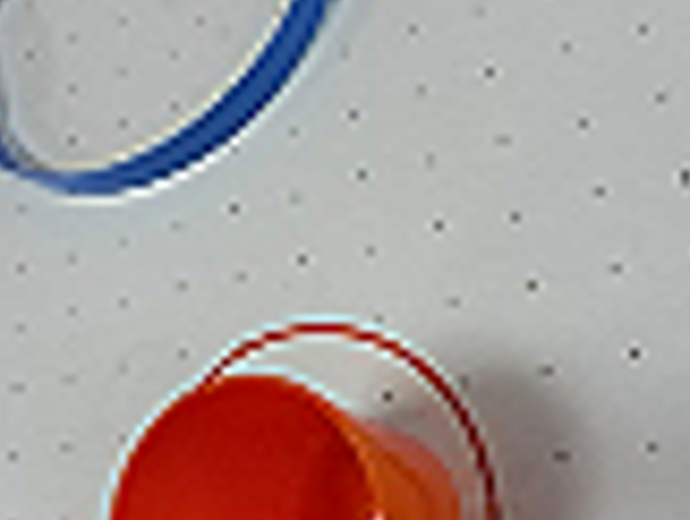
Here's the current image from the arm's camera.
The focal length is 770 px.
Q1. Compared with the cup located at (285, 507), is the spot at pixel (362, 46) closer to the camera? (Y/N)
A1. N

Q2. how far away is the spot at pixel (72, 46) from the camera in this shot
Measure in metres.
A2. 0.356

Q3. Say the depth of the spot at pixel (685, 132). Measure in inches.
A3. 8.8

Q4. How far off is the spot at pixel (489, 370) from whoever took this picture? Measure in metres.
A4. 0.236

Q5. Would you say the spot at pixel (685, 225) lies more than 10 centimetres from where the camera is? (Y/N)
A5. Y

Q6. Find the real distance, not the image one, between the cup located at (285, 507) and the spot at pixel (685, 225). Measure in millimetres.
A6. 148

